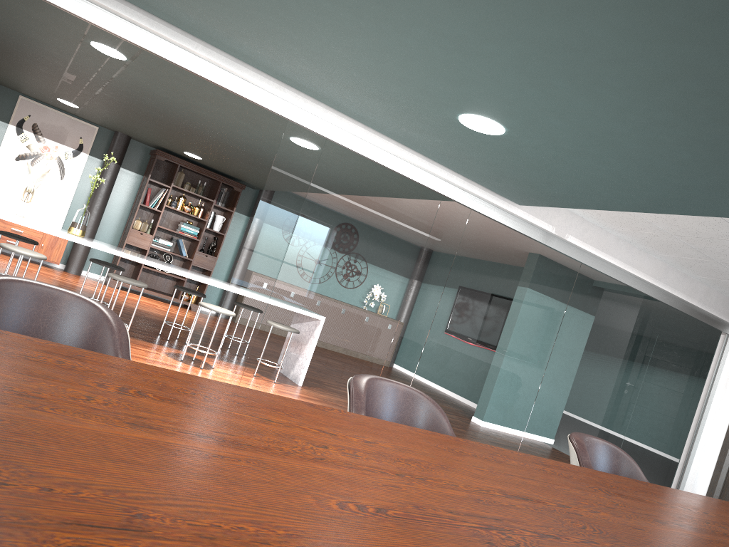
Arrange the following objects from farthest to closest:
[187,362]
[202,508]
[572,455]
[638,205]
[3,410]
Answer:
[187,362]
[638,205]
[572,455]
[3,410]
[202,508]

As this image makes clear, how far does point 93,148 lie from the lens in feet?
28.5

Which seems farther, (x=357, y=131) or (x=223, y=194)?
(x=223, y=194)

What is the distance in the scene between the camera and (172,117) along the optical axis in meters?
6.13

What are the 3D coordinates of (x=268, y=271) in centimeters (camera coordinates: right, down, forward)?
(-60, -2, 396)

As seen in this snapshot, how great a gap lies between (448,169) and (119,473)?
3.88 meters

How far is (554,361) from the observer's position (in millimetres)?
5293

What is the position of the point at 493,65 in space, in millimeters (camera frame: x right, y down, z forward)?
(512, -822, 2501)

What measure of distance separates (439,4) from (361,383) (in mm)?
1312

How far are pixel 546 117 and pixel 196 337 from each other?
493 centimetres

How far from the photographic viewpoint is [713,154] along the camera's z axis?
2.61 m

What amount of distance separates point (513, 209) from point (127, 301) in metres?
5.07

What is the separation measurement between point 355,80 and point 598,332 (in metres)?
3.43

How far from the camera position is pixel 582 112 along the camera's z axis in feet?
8.67

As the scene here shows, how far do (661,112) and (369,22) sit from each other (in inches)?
46.3

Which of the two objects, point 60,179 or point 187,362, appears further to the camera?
point 60,179

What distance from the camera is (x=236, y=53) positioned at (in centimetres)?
348

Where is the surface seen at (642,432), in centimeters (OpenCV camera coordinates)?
(264, 151, 600)

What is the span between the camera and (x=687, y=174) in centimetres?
293

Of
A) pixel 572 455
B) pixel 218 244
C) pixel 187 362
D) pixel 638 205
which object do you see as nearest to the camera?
pixel 572 455

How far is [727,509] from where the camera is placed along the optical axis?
230cm

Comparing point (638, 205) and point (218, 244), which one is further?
point (218, 244)

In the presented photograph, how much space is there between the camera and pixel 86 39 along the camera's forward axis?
4.30 m
